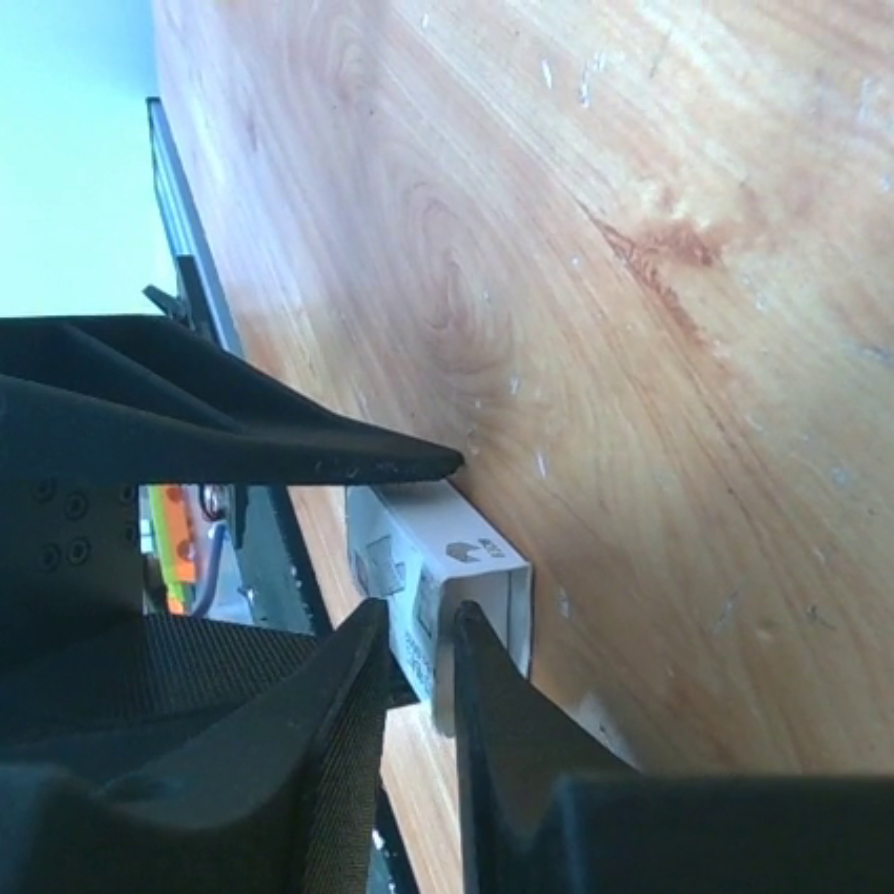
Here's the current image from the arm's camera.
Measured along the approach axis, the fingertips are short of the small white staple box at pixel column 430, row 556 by 8 millimeters.
